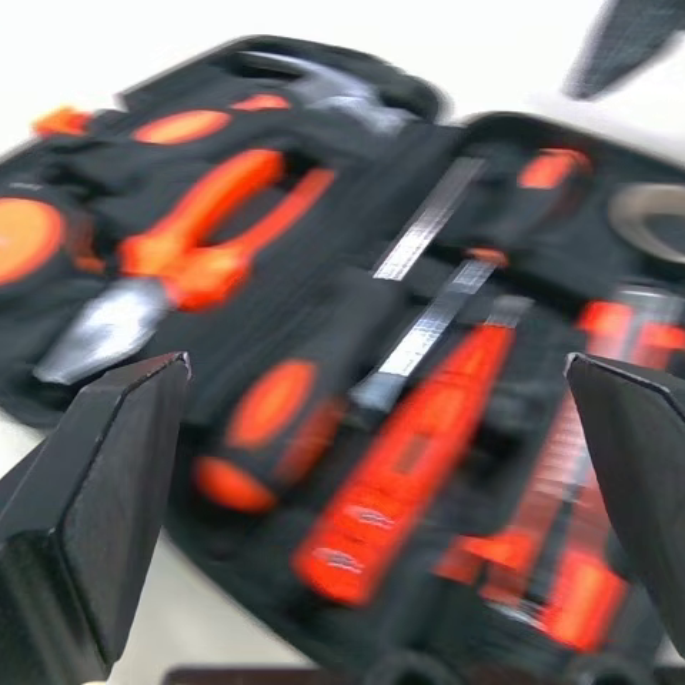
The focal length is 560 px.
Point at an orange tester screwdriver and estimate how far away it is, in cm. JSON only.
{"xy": [351, 545], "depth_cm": 14.6}
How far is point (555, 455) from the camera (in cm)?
16.5
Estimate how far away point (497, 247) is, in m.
0.221
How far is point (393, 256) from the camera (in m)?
0.214
